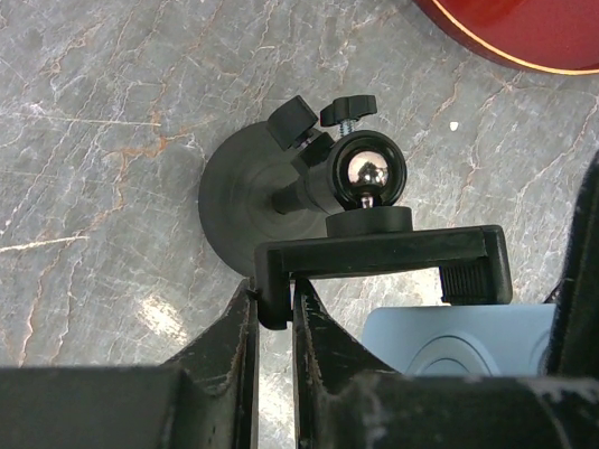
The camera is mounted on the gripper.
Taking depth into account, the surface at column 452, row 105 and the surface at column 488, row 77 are four centimetres apart.
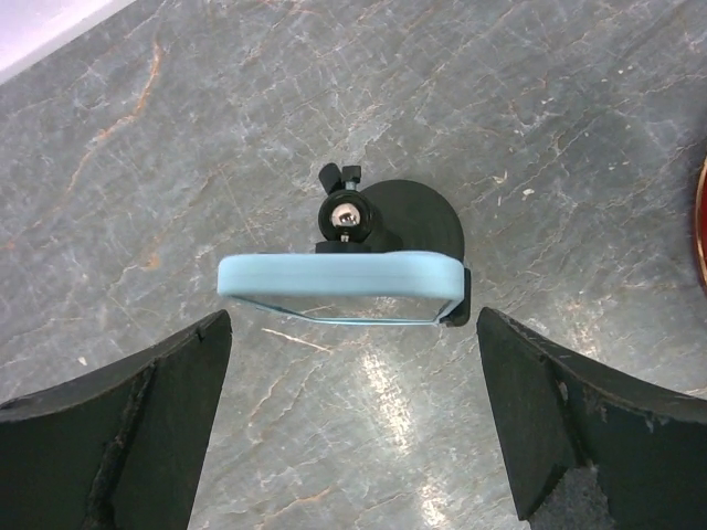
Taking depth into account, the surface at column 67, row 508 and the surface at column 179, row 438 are four centimetres apart.
